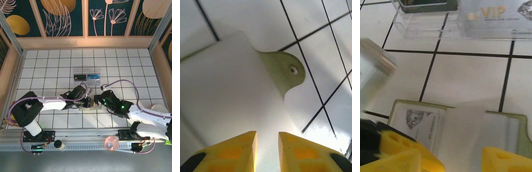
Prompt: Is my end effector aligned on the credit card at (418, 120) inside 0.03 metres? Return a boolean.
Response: false

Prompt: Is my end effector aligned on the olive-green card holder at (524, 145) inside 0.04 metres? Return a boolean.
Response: false

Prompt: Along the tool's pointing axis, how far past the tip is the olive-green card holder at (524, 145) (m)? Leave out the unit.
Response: 0.069

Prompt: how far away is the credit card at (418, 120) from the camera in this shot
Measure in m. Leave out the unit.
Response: 0.225

